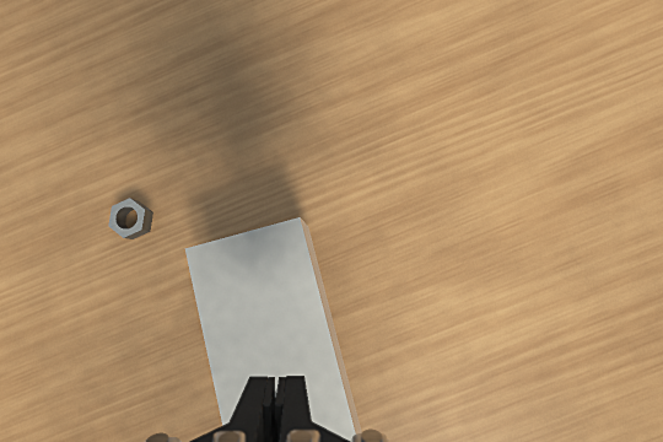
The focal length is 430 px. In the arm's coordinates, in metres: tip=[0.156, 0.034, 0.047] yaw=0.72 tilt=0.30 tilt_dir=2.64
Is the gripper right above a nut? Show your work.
Nut: pixel (122, 215)
Spot straight below the gripper: (304, 364)
Gap right in the image ≈ -0.106 m
Gap up in the image ≈ 0.073 m
Image right, in the arm's axes = (cos(yaw), sin(yaw)) = (cos(0.72), sin(0.72)) = (0.752, 0.659)
Image up, in the arm's axes = (-sin(yaw), cos(yaw)) = (-0.659, 0.752)
Move = gap right × image right + gap up × image up = -0.106 × (0.752, 0.659) + 0.073 × (-0.659, 0.752) = (-0.128, -0.015) m
New position = tip + move = (0.156, 0.034) + (-0.128, -0.015) = (0.028, 0.019) m
Distance to move = √((-0.128)² + (-0.015)²) = 0.129 m
Lined up (within 0.02 m)? 0.129 ≥ 0.02, so no
